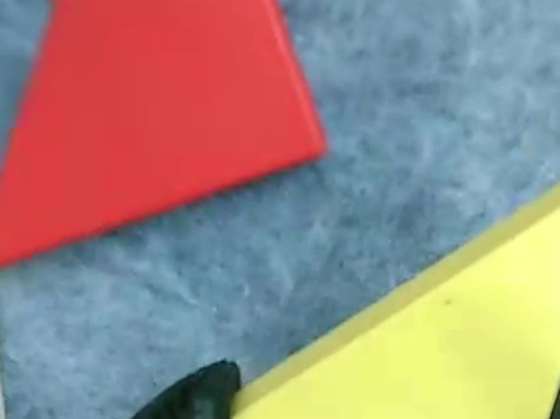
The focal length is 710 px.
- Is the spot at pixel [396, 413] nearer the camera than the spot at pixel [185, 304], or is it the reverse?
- the spot at pixel [396, 413]
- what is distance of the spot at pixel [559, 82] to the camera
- about 4.7 in
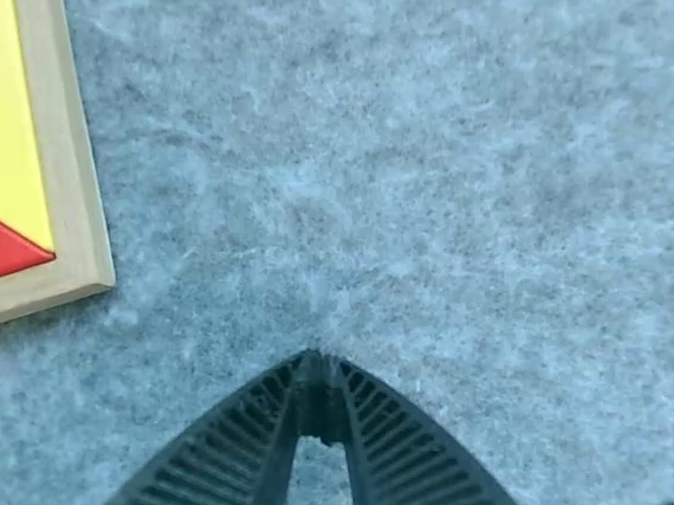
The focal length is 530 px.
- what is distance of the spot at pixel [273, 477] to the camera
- about 3.7 in
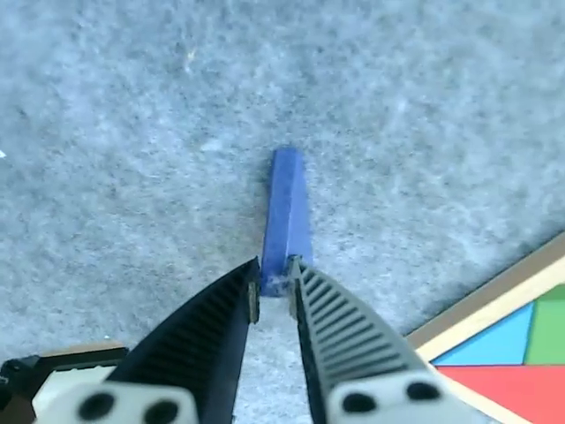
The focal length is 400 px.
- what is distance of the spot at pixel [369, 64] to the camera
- about 4.1 in
